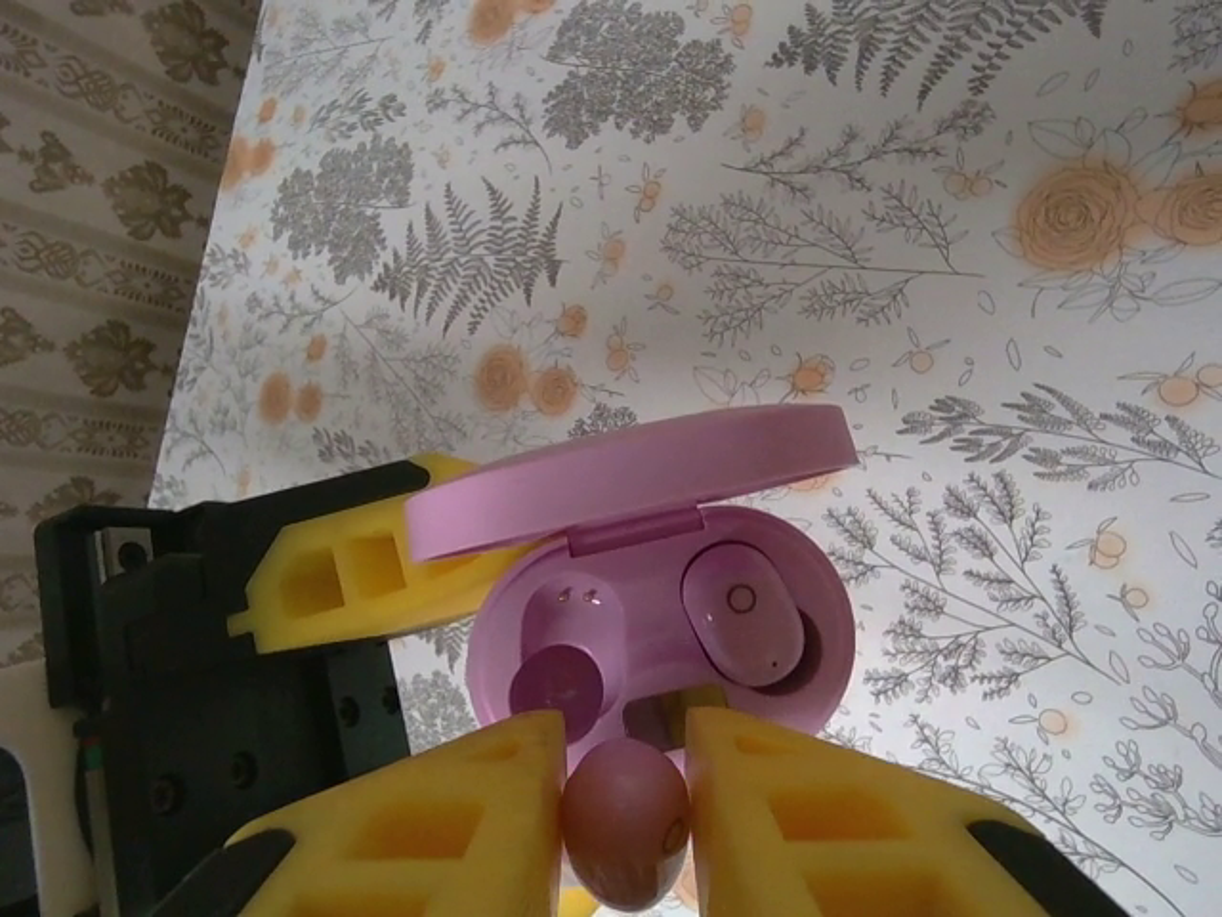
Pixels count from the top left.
Question: Actual length of the pink earbud, please.
Answer: 2.1cm

Question: Let me know whether the pink earbud exceeds 2.7cm in width. (yes/no)
Answer: no

Question: Find the distance between the pink earbud and the camera.
Answer: 10.9cm

